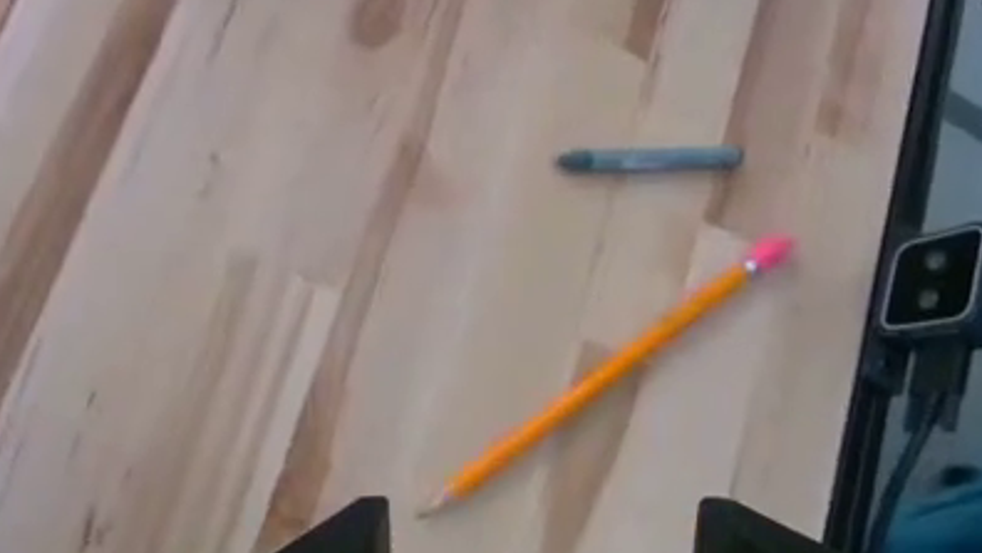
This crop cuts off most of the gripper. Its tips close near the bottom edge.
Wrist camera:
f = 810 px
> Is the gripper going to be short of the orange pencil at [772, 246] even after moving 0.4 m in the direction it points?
nope
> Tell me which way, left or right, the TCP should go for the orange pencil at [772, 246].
right
